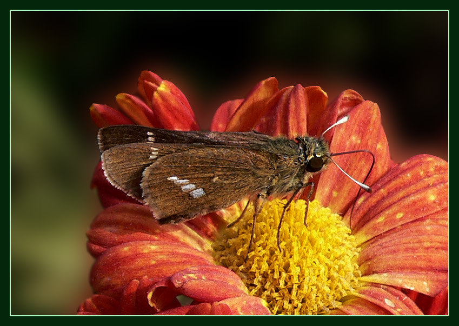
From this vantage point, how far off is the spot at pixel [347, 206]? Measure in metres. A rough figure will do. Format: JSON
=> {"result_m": 0.08}
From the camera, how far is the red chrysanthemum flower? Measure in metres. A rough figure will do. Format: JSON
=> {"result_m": 0.08}
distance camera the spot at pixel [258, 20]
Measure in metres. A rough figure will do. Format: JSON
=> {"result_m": 0.08}
